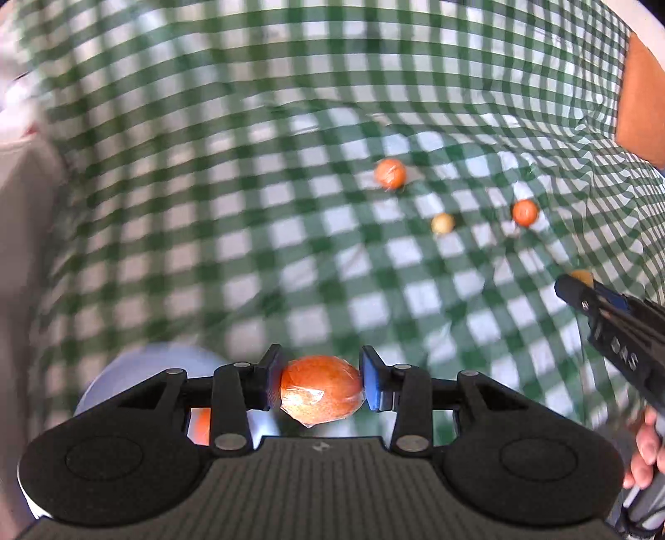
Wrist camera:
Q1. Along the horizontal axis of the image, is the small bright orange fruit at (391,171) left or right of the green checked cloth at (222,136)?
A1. Right.

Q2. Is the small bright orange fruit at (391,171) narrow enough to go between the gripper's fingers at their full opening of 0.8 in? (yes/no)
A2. No.

